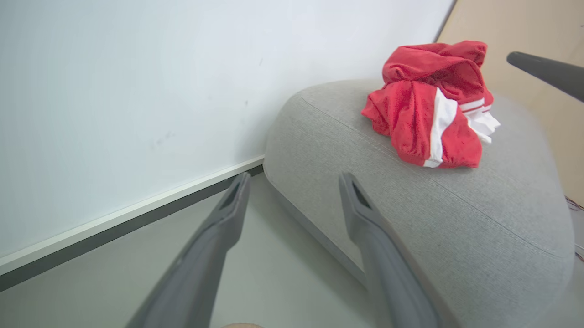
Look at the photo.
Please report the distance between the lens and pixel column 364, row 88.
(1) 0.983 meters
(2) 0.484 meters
2
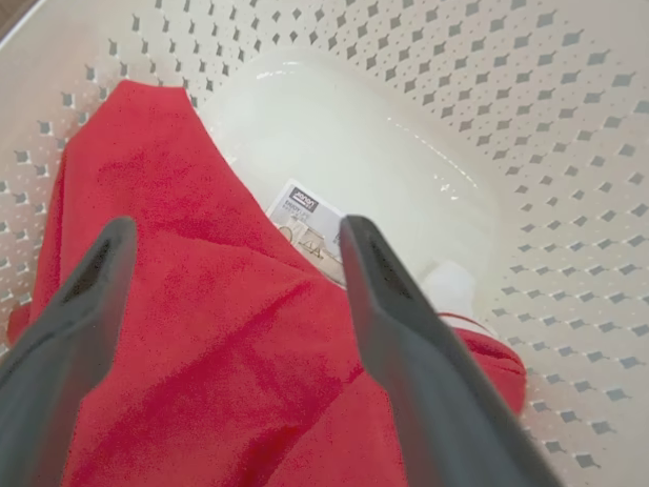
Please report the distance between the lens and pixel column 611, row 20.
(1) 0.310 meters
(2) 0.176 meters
2
